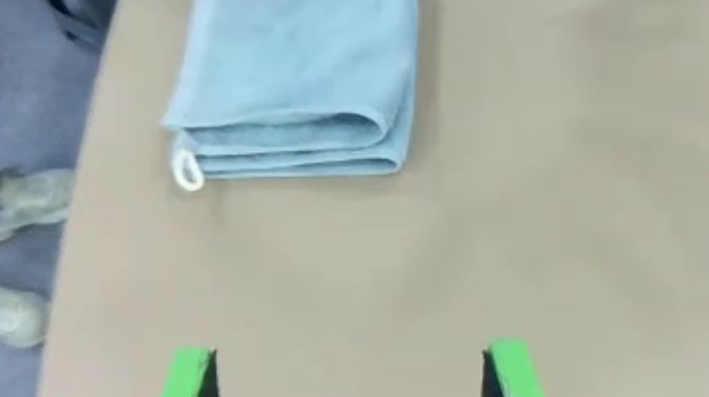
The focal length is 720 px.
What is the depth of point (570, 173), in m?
0.476
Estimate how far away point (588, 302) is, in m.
0.441
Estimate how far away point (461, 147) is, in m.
0.495
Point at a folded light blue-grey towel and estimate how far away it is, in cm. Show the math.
Location: (298, 72)
Opposite edges: (180, 74), (416, 68)
Apparent span = √((416 − 180)² + (74 − 68)²) = 236 px
Physical span ≈ 18.0 cm
Depth = focal length × physical span / apparent span = 720 × 18.0 / 236 = 54.9 cm
